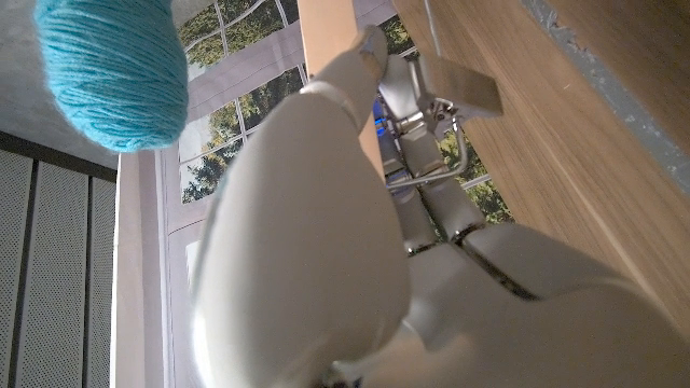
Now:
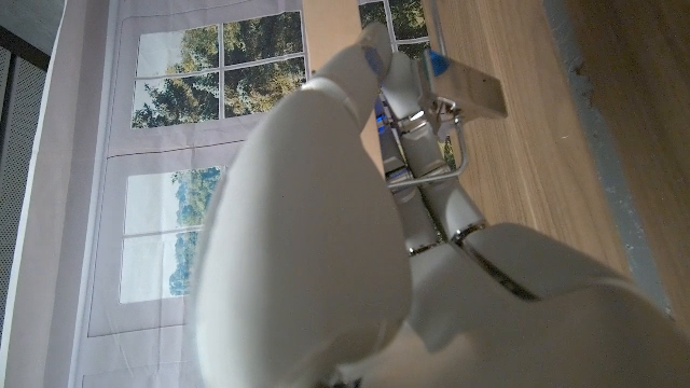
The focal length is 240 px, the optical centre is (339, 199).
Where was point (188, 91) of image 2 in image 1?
[220, 160]
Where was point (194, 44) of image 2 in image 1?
[219, 122]
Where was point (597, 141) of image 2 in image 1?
[598, 79]
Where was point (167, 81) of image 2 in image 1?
[203, 158]
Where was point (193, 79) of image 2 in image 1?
[223, 149]
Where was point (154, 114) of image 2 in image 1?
[198, 188]
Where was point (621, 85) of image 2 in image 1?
[600, 21]
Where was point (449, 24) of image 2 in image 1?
[429, 28]
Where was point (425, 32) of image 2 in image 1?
[411, 43]
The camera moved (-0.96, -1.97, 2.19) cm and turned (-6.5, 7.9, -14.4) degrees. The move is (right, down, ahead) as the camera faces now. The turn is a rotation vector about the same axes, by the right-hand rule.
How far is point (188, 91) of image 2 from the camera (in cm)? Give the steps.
Match in image 1: (220, 160)
Lens distortion: small, but non-square pixels can throw off triangulation
Depth ≈ 54.6 cm
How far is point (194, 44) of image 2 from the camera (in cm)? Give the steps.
Match in image 1: (219, 122)
Lens distortion: small, but non-square pixels can throw off triangulation
Depth ≈ 57.1 cm
